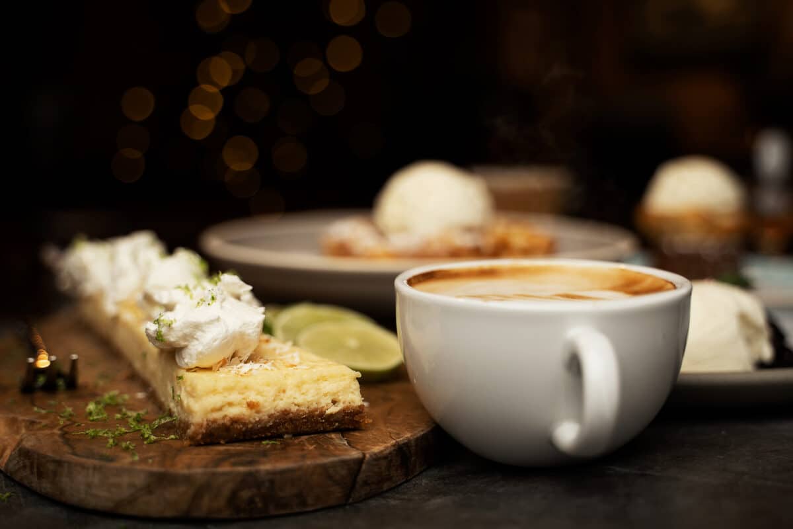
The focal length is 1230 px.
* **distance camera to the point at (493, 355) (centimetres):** 43.4
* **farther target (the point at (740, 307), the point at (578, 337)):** point at (740, 307)
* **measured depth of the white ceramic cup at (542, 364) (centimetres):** 42.8
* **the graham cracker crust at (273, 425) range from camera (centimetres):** 46.4
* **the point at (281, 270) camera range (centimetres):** 65.8
